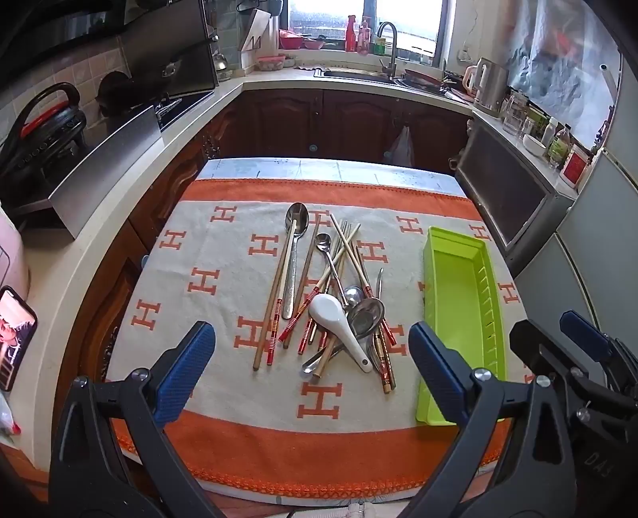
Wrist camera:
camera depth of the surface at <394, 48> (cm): 99.2
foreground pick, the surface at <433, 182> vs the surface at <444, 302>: surface at <444, 302>
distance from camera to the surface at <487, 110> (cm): 86.1
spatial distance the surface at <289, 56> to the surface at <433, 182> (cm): 123.1
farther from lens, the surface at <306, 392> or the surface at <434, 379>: surface at <306, 392>
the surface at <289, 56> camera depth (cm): 113.0
